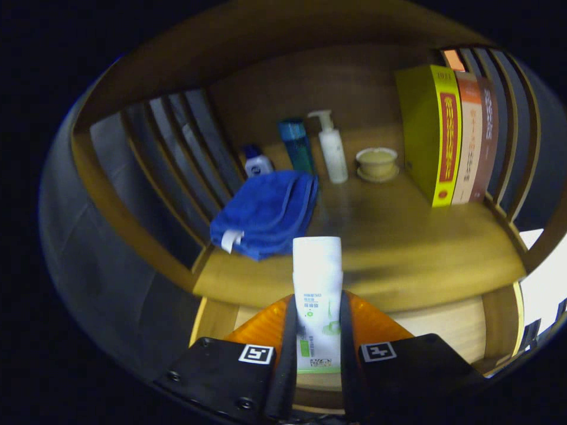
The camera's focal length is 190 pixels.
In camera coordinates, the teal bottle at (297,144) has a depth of 35.9 centimeters.
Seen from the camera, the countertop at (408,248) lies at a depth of 21.4 centimeters.
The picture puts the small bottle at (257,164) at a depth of 42.5 centimeters.
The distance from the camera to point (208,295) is 25.9 centimeters.
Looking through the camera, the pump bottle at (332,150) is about 36.2 centimeters away.
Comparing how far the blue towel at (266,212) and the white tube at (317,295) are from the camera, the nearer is the white tube.
